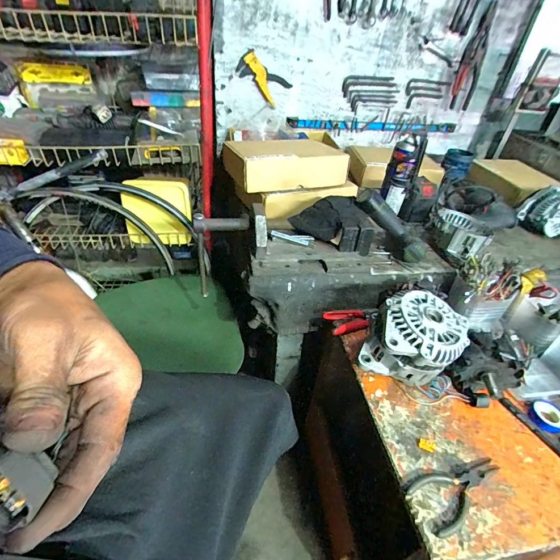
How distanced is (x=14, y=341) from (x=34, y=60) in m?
1.162

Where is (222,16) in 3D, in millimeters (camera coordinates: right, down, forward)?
(-167, -770, 978)

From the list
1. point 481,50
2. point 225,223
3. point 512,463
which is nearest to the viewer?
point 512,463

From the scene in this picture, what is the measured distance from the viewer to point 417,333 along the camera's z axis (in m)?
0.520

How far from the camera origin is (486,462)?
0.496 m

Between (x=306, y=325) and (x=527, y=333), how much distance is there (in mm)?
452

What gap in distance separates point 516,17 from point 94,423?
1.669 m

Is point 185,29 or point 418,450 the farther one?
point 185,29

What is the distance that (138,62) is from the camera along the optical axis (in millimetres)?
1003

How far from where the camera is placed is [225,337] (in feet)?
2.926

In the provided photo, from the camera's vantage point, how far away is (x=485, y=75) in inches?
46.89

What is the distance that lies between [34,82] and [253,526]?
4.409 feet

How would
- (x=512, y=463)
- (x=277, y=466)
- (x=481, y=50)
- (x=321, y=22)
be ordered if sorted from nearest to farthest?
1. (x=512, y=463)
2. (x=277, y=466)
3. (x=321, y=22)
4. (x=481, y=50)

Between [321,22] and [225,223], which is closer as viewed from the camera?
[225,223]

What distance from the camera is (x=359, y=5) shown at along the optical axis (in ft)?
3.315

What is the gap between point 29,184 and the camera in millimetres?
815

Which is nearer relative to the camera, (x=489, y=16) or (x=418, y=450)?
(x=418, y=450)

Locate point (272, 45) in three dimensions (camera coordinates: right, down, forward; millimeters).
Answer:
(-25, -736, 1050)

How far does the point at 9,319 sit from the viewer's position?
0.181 metres

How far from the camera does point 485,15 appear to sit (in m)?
1.124

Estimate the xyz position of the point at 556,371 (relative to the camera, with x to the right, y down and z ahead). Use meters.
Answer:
(0.518, 0.171, 0.625)

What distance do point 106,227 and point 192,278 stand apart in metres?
0.343

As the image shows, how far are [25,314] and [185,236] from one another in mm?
921
